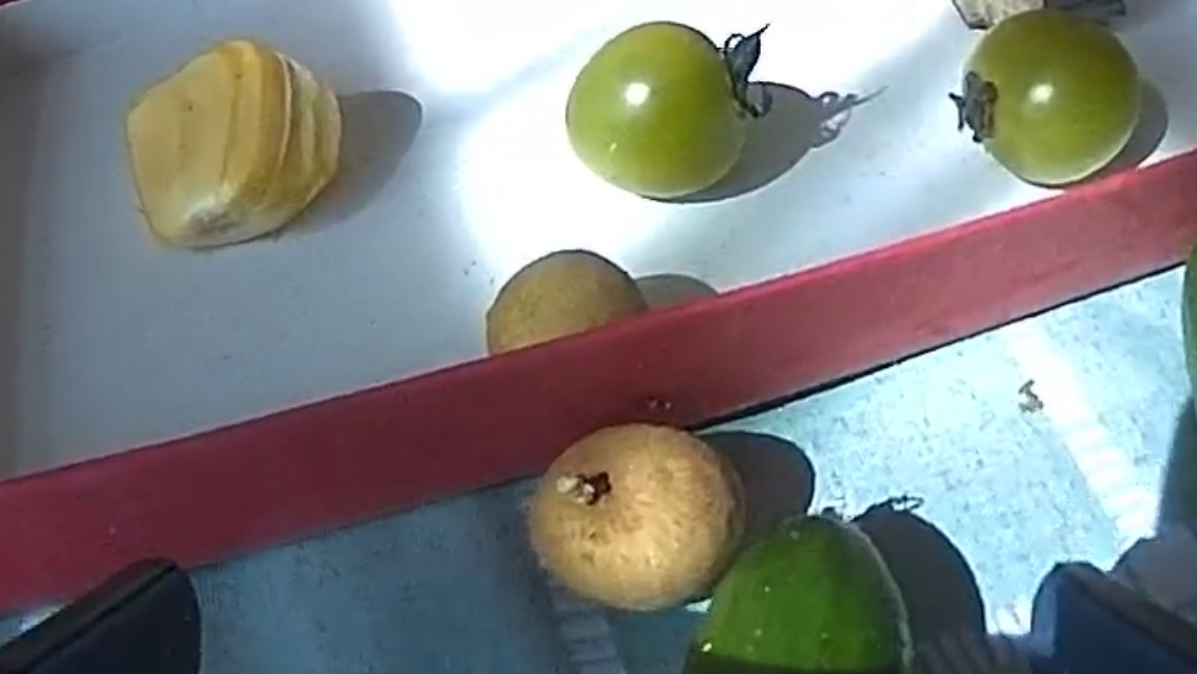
Which way does the tan round fruit at [639, 513] have to go in the picture to reach the small tan fruit at [564, 306]? Up or down? Return JSON. Answer: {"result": "up"}
Compared with the small tan fruit at [564, 306], which side is the red tray at [997, 297] on in the image, left or right? Return JSON. Answer: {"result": "right"}
If the tan round fruit at [639, 513] had to go to where the red tray at [997, 297] is, what would the move be in the camera's left/right, up/down and forward/back directions? (in centimetres) Positive means left and down and forward. Return JSON. Answer: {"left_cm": -6.2, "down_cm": -2.9, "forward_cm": 3.5}
Is the tan round fruit at [639, 513] less than 7 cm wide from edge to edge? Return JSON. Answer: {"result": true}
